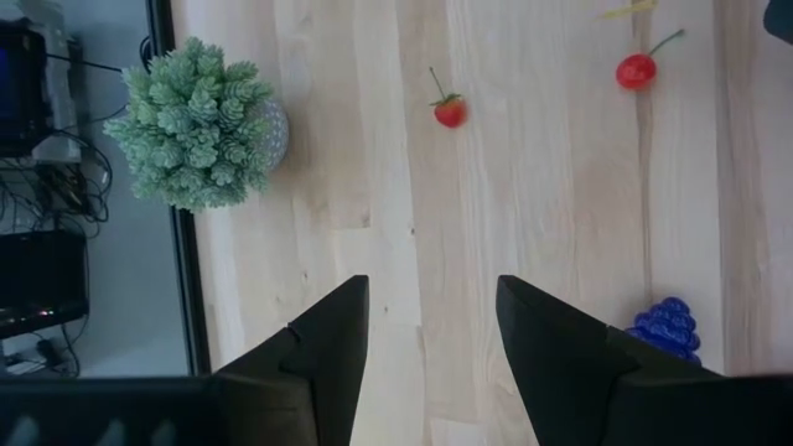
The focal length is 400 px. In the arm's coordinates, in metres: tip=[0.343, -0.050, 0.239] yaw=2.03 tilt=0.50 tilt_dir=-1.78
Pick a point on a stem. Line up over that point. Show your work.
Stem: at (682, 31)
Spot straight below the gripper: (528, 235)
Gap right in the image ≈ 0.104 m
Gap up in the image ≈ 0.148 m
Image right, in the arm's axes = (cos(yaw), sin(yaw)) = (cos(2.03), sin(2.03)) = (-0.443, 0.896)
Image up, in the arm's axes = (-sin(yaw), cos(yaw)) = (-0.896, -0.443)
Move = gap right × image right + gap up × image up = 0.104 × (-0.443, 0.896) + 0.148 × (-0.896, -0.443) = (-0.179, 0.028) m
New position = tip + move = (0.343, -0.050) + (-0.179, 0.028) = (0.164, -0.022) m
Length of the move = √((-0.179)² + 0.028²) = 0.181 m
Lined up already (within 0.02 m)? 0.181 ≥ 0.02, so no
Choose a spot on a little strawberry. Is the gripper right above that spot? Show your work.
Little strawberry: at (450, 107)
Spot straight below the gripper: (528, 235)
Gap right in the image ≈ -0.064 m
Gap up in the image ≈ 0.111 m
Image right, in the arm's axes = (cos(yaw), sin(yaw)) = (cos(2.03), sin(2.03)) = (-0.443, 0.896)
Image up, in the arm's axes = (-sin(yaw), cos(yaw)) = (-0.896, -0.443)
Move = gap right × image right + gap up × image up = -0.064 × (-0.443, 0.896) + 0.111 × (-0.896, -0.443) = (-0.071, -0.107) m
New position = tip + move = (0.343, -0.050) + (-0.071, -0.107) = (0.272, -0.157) m
Length of the move = √((-0.071)² + (-0.107)²) = 0.128 m
Lined up (within 0.02 m)? 0.128 ≥ 0.02, so no
